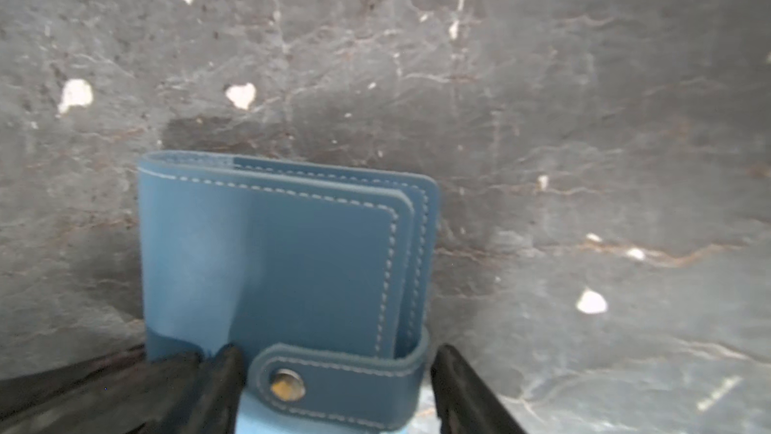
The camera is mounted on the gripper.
Input: Align with the blue card holder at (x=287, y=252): left or right? Reply in plain English.
Output: It's left for the blue card holder.
Input: State the up/down offset of the blue card holder from the gripper's pointing line in the gripper's own frame. Reply in plain English.
Output: Go 36 mm up.
Input: Depth to the blue card holder, please. Reply in plain English.
Output: Roughly 79 mm from the viewpoint.
